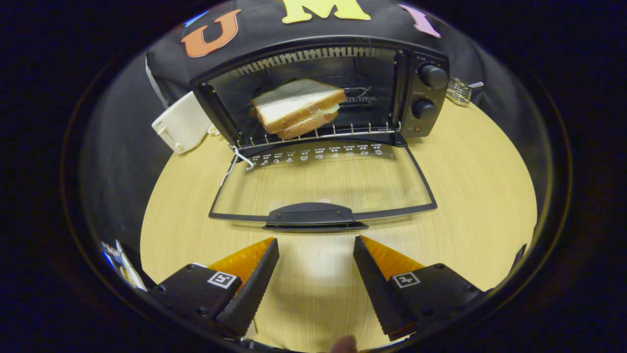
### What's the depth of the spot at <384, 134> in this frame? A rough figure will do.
The camera is 8 inches from the spot at <384, 134>.

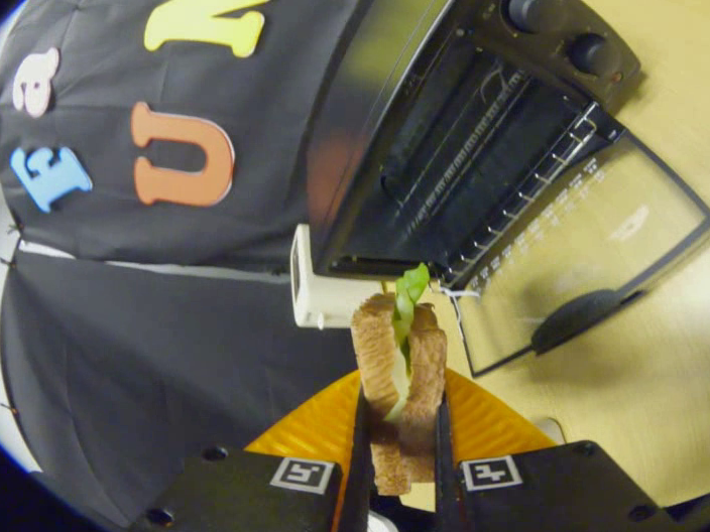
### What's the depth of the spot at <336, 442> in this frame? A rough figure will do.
The camera is 3 inches from the spot at <336, 442>.

